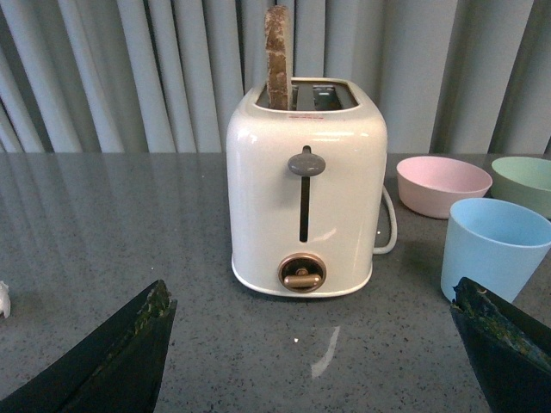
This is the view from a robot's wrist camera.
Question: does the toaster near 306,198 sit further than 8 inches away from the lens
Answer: Yes.

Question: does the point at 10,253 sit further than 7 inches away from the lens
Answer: Yes.

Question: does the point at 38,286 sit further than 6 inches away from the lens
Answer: Yes.

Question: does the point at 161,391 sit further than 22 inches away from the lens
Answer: No.

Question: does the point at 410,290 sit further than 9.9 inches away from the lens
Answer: Yes.

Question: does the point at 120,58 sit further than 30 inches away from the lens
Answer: No.

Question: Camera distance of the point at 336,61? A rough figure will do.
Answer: The camera is 22 inches from the point at 336,61.

